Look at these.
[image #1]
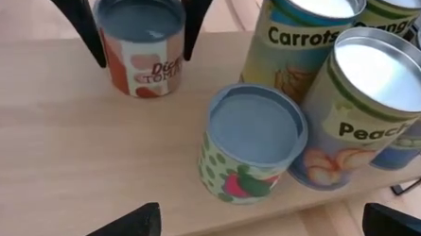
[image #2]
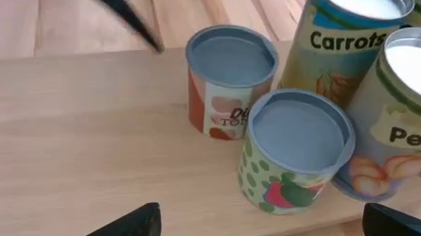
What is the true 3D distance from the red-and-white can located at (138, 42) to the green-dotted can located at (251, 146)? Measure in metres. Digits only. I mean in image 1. 0.104
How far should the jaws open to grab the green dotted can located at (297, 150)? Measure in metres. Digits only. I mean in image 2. 0.056
